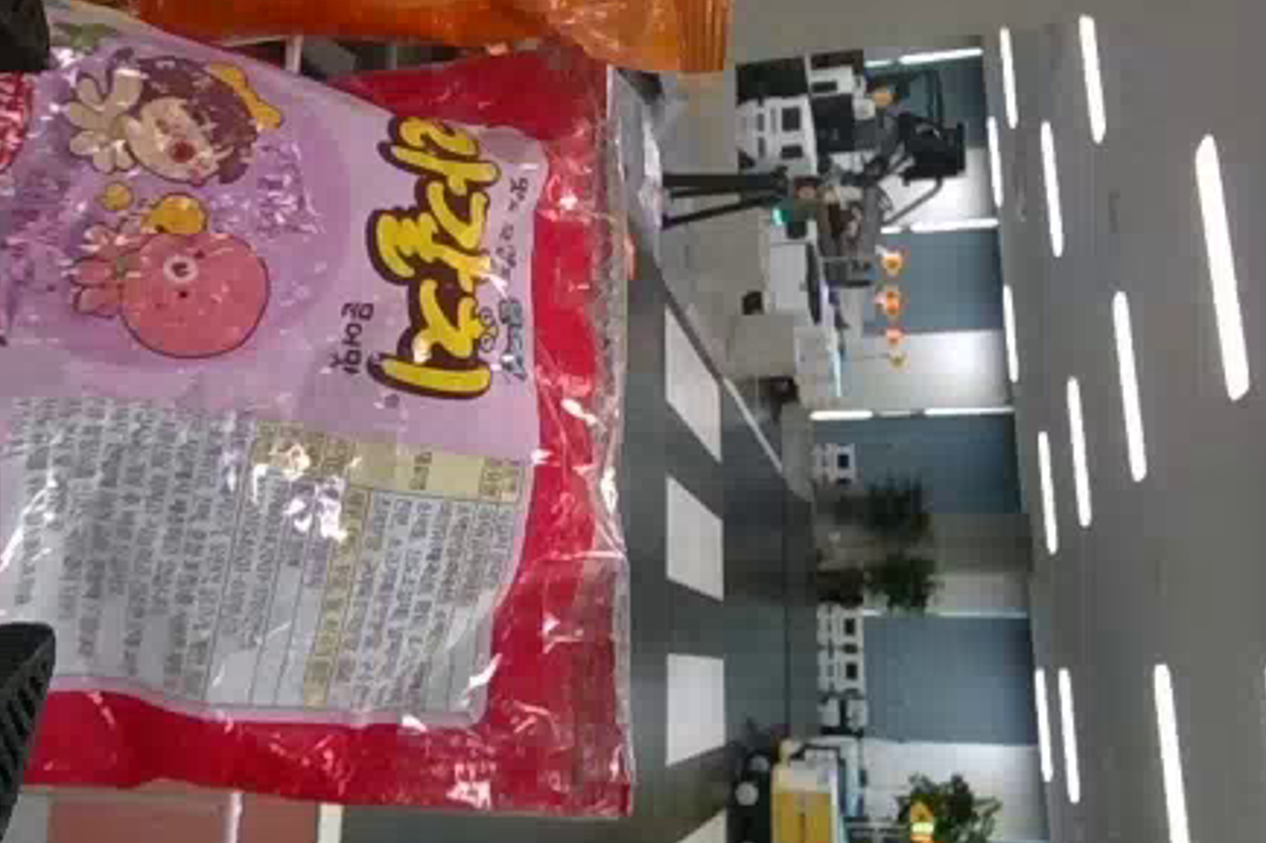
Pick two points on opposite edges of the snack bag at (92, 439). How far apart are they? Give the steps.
Real size ≈ 14.6 cm
Endpoints: (88, 783), (97, 10)
Size in the image = sqrt((97 - 88)^2 + (783 - 10)^2) = 773 px
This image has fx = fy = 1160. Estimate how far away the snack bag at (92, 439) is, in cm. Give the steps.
Depth = focal length * real size / size in the image = 1160 * 14.6 / 773 = 21.9 cm
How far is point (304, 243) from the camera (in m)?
0.21
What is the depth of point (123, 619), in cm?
21.4
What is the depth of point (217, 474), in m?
0.21
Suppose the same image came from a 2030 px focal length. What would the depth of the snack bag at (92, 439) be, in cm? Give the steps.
Depth = focal length * real size / size in the image = 2030 * 14.6 / 773 = 38.3 cm
